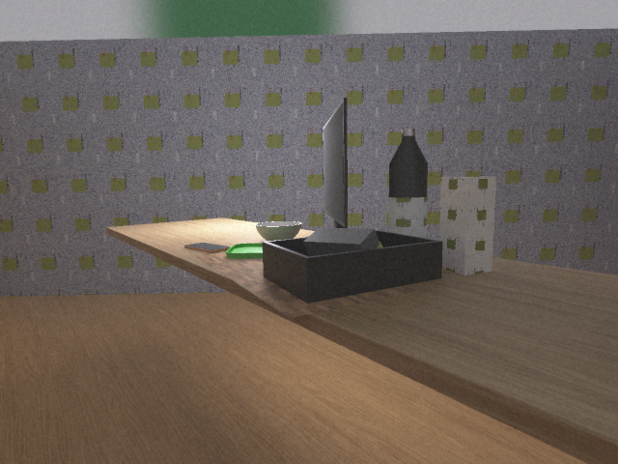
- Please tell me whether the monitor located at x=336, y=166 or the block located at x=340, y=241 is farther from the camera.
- The monitor.
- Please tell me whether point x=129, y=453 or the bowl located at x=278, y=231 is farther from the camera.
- Point x=129, y=453.
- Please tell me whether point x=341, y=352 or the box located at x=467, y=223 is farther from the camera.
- Point x=341, y=352.
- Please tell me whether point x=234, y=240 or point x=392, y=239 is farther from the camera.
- Point x=234, y=240.
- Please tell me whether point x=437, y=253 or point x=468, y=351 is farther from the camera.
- Point x=437, y=253.
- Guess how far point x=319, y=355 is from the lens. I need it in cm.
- 246.9 cm.
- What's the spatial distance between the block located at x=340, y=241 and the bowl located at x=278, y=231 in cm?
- 50.5 cm.
